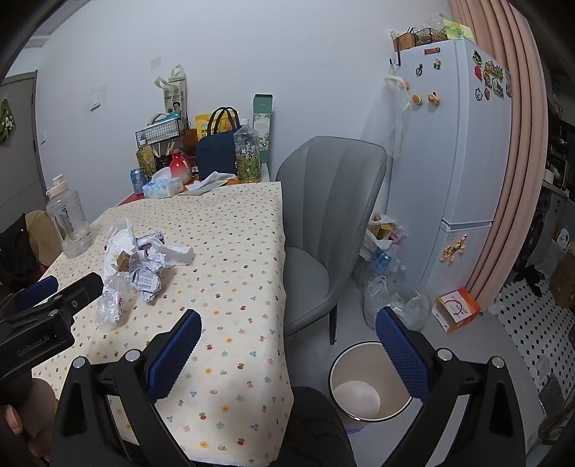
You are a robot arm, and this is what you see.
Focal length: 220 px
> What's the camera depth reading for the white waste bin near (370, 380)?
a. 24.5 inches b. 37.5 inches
a
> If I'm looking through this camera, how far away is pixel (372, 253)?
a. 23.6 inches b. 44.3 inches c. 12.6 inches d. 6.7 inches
b
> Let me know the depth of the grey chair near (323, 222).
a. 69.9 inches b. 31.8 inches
b
